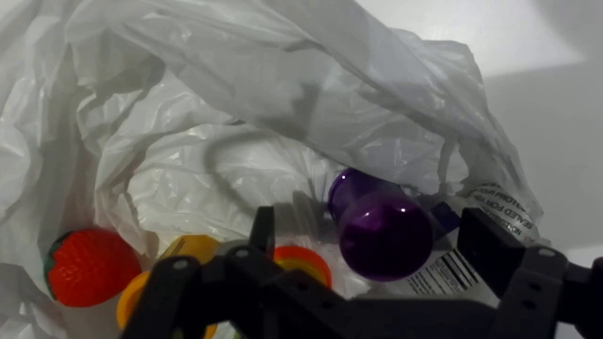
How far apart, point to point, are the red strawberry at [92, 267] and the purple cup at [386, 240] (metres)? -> around 0.157 metres
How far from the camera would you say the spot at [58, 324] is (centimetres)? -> around 18.8 centimetres
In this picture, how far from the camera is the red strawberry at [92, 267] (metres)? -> around 0.188 metres
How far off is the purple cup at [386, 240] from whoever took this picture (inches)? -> around 6.4 inches
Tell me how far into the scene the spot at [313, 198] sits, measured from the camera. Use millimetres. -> around 210 millimetres
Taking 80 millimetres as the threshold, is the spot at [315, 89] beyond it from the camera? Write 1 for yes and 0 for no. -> 1
